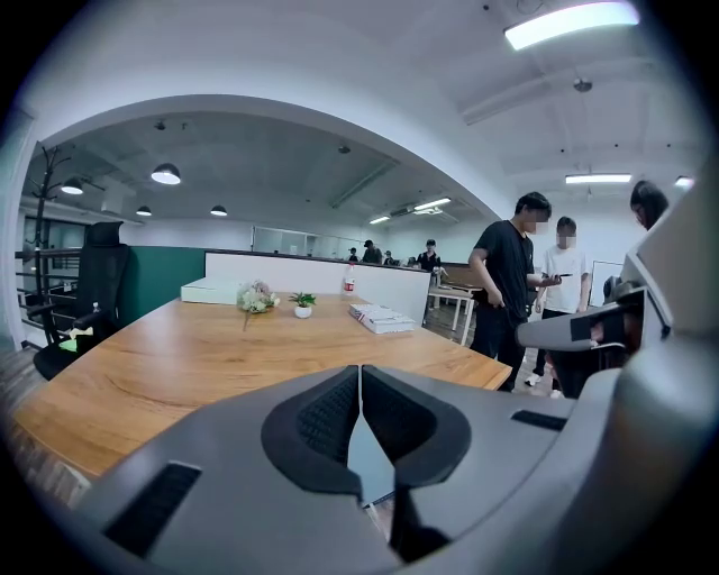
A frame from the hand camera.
Input: Pixel (305, 147) — depth?
A. 18.5 ft
B. 8.9 ft
C. 38.4 ft
Output: B
Input: Camera distance of pixel (424, 308)?
A. 5.1 ft
B. 7.8 ft
Output: A
Input: How far away from the viewer does pixel (476, 157) sit?
A. 1.7 ft
B. 12.4 ft
C. 6.3 ft
D. 3.2 ft
Output: C
Input: Quick one: depth of pixel (455, 393)?
A. 0.2 ft
B. 0.3 ft
Output: A
Input: please estimate depth for pixel (383, 281)
A. 4.2 ft
B. 6.5 ft
Output: A
